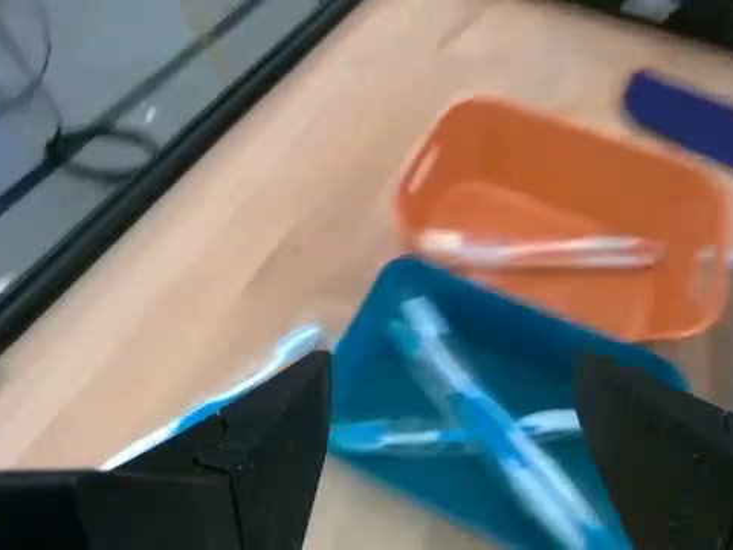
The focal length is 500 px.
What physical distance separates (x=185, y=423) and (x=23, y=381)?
117 millimetres

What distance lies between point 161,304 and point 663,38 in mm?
585

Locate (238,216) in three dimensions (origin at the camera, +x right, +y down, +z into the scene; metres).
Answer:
(-0.101, -0.047, 0.406)

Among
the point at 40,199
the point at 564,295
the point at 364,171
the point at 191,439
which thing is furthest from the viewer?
the point at 40,199

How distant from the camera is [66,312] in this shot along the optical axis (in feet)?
1.183

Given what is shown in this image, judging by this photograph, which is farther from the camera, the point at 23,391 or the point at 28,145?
the point at 28,145

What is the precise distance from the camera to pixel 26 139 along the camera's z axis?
1.613 metres

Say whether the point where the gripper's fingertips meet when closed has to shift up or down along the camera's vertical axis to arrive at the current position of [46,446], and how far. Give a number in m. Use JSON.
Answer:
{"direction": "down", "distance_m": 0.083}

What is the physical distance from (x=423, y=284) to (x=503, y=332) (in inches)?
2.30

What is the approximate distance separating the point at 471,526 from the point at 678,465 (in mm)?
228

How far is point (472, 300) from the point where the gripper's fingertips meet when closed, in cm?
19.7

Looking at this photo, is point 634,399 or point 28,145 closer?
point 634,399

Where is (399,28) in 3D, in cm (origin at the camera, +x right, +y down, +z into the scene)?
(3.7, -27.3, 54.6)

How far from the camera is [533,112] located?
0.350m

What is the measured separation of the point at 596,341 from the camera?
27.3 centimetres

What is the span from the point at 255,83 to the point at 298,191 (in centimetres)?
13.4

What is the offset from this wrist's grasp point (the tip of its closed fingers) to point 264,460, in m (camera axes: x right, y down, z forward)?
(-0.033, 0.006, -0.038)

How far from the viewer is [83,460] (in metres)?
0.304

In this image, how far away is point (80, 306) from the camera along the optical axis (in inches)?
14.31

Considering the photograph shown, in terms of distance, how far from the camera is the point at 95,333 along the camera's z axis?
351 mm

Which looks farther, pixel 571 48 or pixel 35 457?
pixel 571 48

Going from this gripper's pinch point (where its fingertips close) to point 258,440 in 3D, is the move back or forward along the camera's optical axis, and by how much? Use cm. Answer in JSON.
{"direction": "back", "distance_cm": 4.0}

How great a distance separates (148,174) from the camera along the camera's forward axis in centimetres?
41.2

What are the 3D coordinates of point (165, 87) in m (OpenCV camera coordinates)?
(-0.714, -0.669, 1.827)

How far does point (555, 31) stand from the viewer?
54.3 cm

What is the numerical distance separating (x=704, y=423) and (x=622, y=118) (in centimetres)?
47.8

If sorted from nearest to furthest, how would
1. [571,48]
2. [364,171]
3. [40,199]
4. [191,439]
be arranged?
[191,439]
[364,171]
[571,48]
[40,199]
